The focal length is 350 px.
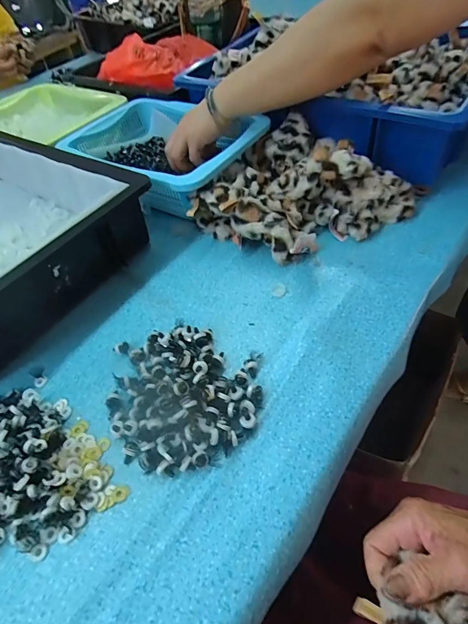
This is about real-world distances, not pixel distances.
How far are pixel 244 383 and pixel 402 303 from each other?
0.185m

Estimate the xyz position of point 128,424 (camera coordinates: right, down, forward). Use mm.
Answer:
(-92, 98, 308)

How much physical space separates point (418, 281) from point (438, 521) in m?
0.229

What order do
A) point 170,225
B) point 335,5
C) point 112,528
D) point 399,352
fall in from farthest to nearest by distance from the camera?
1. point 170,225
2. point 335,5
3. point 399,352
4. point 112,528

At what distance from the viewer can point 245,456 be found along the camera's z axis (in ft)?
0.952

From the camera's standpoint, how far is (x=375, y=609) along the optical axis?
0.835 feet

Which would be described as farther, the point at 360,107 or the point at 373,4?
the point at 360,107

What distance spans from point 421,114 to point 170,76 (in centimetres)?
43.1

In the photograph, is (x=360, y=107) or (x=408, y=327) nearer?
(x=408, y=327)

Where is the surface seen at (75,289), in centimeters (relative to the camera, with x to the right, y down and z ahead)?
(-18.3, -2.6, 40.7)

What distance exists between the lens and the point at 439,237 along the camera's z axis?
0.429 metres

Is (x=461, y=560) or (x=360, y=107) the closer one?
(x=461, y=560)

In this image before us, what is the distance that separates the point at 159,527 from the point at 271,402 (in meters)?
0.130

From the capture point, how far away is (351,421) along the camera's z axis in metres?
0.298

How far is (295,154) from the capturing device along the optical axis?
0.480 metres

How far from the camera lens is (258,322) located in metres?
0.377

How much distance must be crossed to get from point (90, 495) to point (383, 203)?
43.2cm

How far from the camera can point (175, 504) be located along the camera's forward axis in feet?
0.897

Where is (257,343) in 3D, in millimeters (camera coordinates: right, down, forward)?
(24, 32, 359)

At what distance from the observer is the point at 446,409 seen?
1.050m

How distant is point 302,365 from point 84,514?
218mm

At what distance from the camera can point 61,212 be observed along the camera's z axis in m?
0.533

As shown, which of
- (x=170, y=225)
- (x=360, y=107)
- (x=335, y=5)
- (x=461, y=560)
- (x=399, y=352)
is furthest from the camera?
(x=170, y=225)
